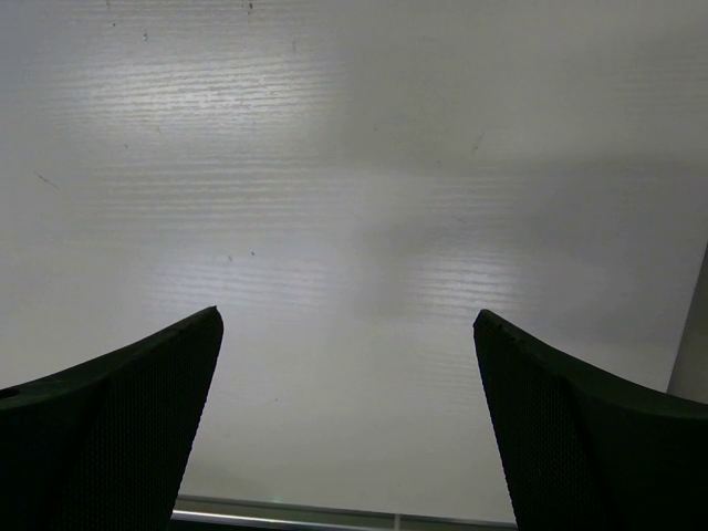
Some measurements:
Need to know if the spot at (74, 221) is further from the camera than the spot at (599, 30).

Yes.

Out of the spot at (262, 349) and the spot at (605, 472), which is closer in?

The spot at (605, 472).

How far into the scene is the spot at (611, 240), counting from the camera (millimetres)? No need to be exact. Say it as you would aloud.

Two hundred twenty-seven millimetres.

I need to know which of the spot at (646, 177) and the spot at (526, 412) is farther from the camera.

The spot at (646, 177).

Based on this photo, what's the distance between the spot at (74, 221) and the spot at (611, 240) (millimetres)? No need to be exact. Say it as you would aloud.

Three hundred seven millimetres.

Estimate the true distance between the spot at (646, 177) and the spot at (605, 472). (Unit: millimetres) No need to be exact. Say it as you would aloud.

One hundred ninety-three millimetres.

